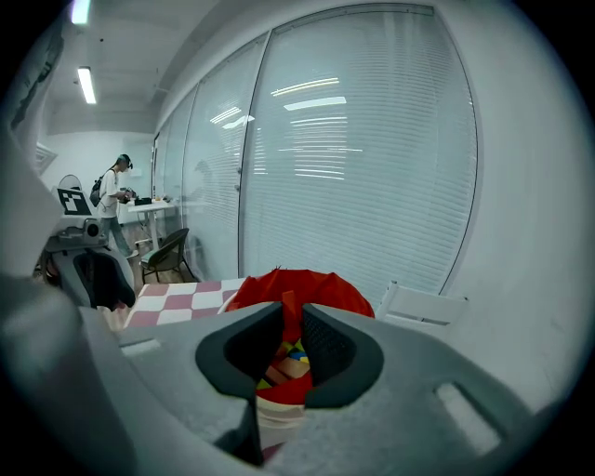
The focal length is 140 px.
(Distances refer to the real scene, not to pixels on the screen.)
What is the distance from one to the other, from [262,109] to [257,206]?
59.1 cm

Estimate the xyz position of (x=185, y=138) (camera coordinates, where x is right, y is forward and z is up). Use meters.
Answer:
(-1.279, 1.185, 1.120)

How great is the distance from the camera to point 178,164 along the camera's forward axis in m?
1.345

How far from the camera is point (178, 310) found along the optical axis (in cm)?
29.5

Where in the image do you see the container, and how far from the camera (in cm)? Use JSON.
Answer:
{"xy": [330, 288], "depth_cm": 20.4}

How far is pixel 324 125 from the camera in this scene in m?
0.513

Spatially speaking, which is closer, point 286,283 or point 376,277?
point 286,283

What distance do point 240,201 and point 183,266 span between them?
141.8 centimetres

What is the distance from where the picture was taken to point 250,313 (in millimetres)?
81

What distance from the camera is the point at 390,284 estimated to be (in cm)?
42.5

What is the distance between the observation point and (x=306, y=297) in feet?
0.715

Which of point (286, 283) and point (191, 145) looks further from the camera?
point (191, 145)

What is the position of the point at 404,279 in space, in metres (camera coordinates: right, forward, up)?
(0.431, 0.463, -0.173)

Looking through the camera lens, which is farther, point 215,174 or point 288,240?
point 215,174

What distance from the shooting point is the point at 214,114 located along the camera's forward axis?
865 mm

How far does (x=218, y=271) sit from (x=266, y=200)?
0.896 m

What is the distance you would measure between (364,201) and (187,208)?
1.726 meters

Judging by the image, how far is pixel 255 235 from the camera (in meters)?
0.844
